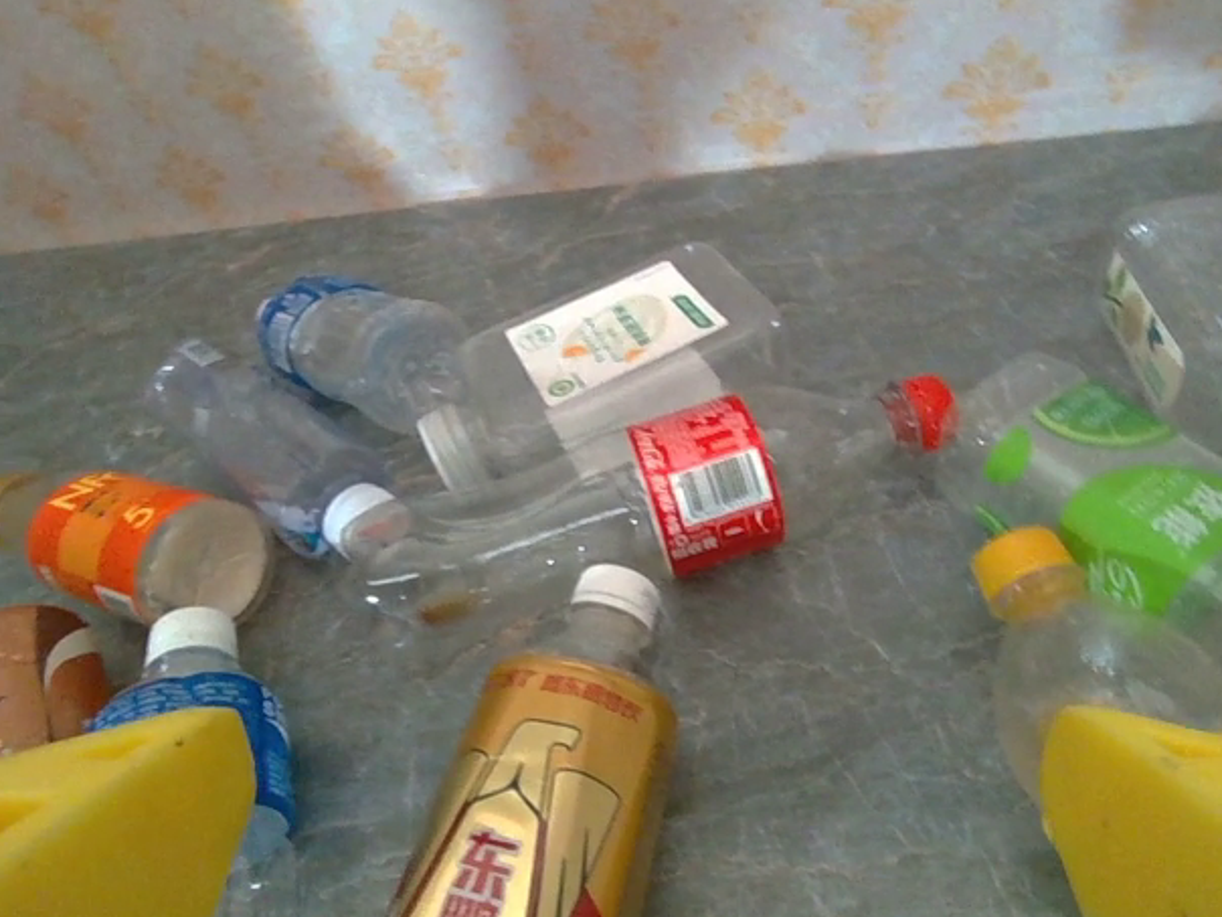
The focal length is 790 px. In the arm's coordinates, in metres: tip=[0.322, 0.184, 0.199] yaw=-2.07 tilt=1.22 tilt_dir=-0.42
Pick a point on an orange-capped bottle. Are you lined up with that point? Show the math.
Orange-capped bottle: at (1101, 667)
Where the gripper would land if lowered straight down: below the picture
Gap right in the picture ≈ 0.101 m
Gap up in the picture ≈ 0.067 m
Picture right, in the arm's axes = (cos(yaw), sin(yaw)) = (cos(-2.07), sin(-2.07)) = (-0.479, -0.878)
Picture up, in the arm's axes = (-sin(yaw), cos(yaw)) = (0.878, -0.479)
Move = gap right × picture right + gap up × picture up = 0.101 × (-0.479, -0.878) + 0.067 × (0.878, -0.479) = (0.010, -0.121) m
Goal = tip + move = (0.322, 0.184) + (0.010, -0.121) = (0.332, 0.063) m
Distance to move = √(0.010² + (-0.121)²) = 0.121 m
Lined up (within 0.02 m)? 0.121 ≥ 0.02, so no
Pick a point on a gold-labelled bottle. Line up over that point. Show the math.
Gold-labelled bottle: at (545, 778)
Where the gripper would land if lowered straight down: below the picture
Gap right in the picture ≈ -0.052 m
Gap up in the picture ≈ 0.043 m
Picture right, in the arm's axes = (cos(yaw), sin(yaw)) = (cos(-2.07), sin(-2.07)) = (-0.479, -0.878)
Picture up, in the arm's axes = (-sin(yaw), cos(yaw)) = (0.878, -0.479)
Move = gap right × picture right + gap up × picture up = -0.052 × (-0.479, -0.878) + 0.043 × (0.878, -0.479) = (0.063, 0.025) m
Goal = tip + move = (0.322, 0.184) + (0.063, 0.025) = (0.385, 0.209) m
Distance to move = √(0.063² + 0.025²) = 0.068 m
Lined up to begin with (within 0.02 m)? 0.068 ≥ 0.02, so no
